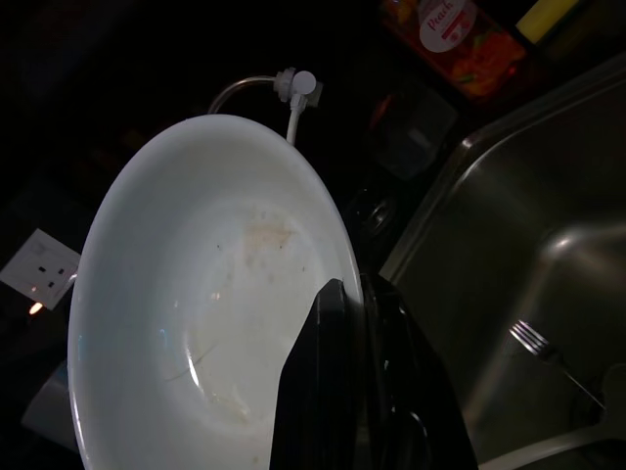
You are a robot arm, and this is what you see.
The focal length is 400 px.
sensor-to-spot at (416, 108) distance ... 58.3 cm
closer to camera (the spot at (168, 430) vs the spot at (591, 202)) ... The spot at (168, 430)
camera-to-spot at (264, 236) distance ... 15.0 cm
